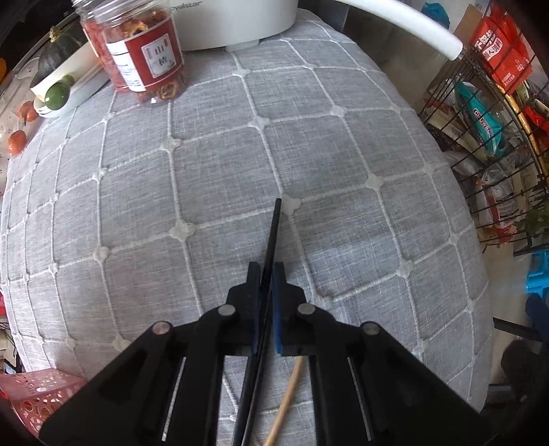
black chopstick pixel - (x=273, y=233)
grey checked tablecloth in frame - yes
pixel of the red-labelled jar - (x=141, y=55)
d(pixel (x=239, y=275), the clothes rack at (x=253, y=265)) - not found
